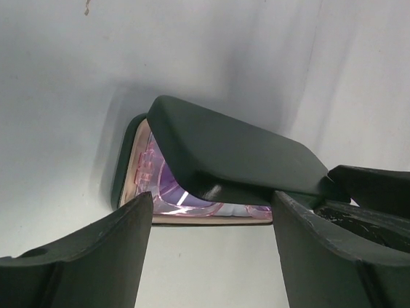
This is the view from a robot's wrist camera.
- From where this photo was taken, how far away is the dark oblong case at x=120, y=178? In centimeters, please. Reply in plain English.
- The dark oblong case at x=120, y=178 lies at roughly 17.5 centimeters from the camera.
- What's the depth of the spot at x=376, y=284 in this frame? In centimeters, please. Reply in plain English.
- In this image, the depth of the spot at x=376, y=284 is roughly 5.2 centimeters.
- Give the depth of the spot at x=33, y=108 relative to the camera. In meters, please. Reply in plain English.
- Relative to the camera, the spot at x=33, y=108 sits at a depth of 0.141 meters.
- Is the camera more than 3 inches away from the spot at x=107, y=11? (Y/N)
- Y
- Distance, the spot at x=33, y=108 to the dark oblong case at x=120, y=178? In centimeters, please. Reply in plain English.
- From the spot at x=33, y=108 to the dark oblong case at x=120, y=178 it is 6.0 centimeters.
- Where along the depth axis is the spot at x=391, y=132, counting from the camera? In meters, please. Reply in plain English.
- Measured from the camera, the spot at x=391, y=132 is 0.451 meters away.
